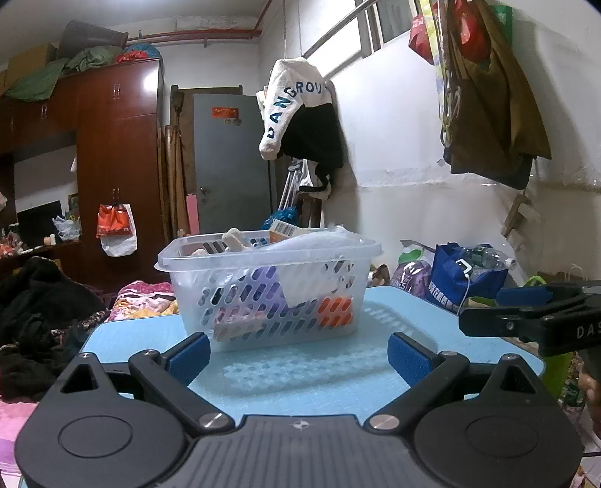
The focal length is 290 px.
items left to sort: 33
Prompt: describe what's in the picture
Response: A clear plastic basket full of items sits on a light blue table in a cluttered room, with black gripper arms in the foreground and clothes and bags hanging on the wall.

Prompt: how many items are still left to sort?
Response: There are 33 items left to sort.

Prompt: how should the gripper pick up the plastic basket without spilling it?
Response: Grip the rim, keep it level

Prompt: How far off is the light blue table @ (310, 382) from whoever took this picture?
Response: 28.5 cm

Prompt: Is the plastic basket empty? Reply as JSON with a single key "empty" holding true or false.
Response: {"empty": false}

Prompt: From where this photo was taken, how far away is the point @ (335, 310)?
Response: 37.3 cm

